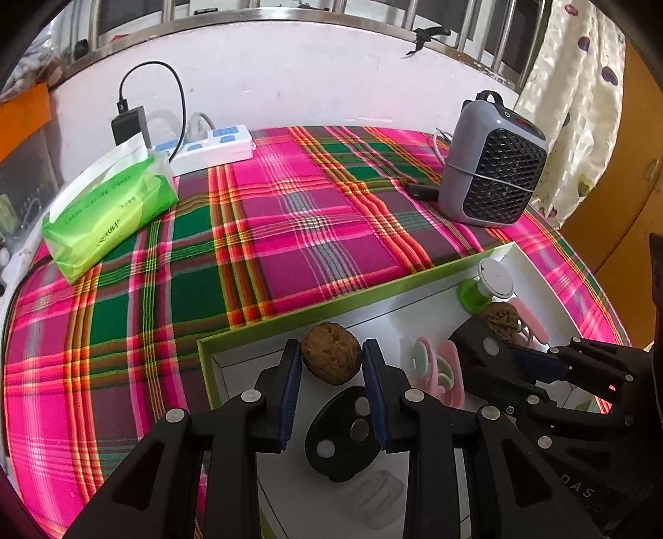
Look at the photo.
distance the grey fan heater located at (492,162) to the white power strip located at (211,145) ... 297 millimetres
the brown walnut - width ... 30 millimetres
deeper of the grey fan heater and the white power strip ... the white power strip
